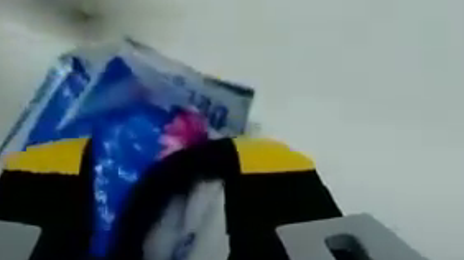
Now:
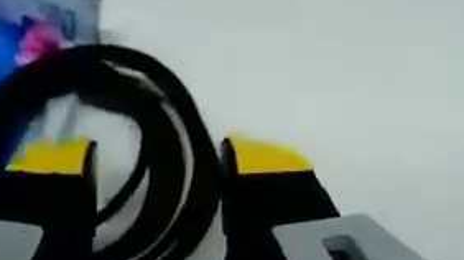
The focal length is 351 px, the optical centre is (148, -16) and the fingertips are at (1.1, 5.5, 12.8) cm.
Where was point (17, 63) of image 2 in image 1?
[163, 147]
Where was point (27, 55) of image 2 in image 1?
[172, 139]
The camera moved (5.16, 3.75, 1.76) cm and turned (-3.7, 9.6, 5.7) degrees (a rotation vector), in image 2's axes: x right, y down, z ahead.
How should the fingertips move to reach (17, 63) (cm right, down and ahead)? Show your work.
Match in image 1: (163, 147)
Lens distortion: too large to triangulate
Depth ~ 16.3 cm
Right of the camera ~ -6.5 cm
Down from the camera ~ 3.9 cm
Offset = (right, down, depth) - fingertips = (-6.5, 3.9, 16.3) - (1.1, 5.5, 12.8) = (-7.6, -1.6, 3.5) cm
Would closing now pinch that exact spot? no
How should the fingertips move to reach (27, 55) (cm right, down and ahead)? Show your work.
Match in image 1: (172, 139)
Lens distortion: too large to triangulate
Depth ~ 16.3 cm
Right of the camera ~ -6.0 cm
Down from the camera ~ 3.5 cm
Offset = (right, down, depth) - fingertips = (-6.0, 3.5, 16.3) - (1.1, 5.5, 12.8) = (-7.1, -2.0, 3.5) cm
Would closing now pinch that exact spot? no
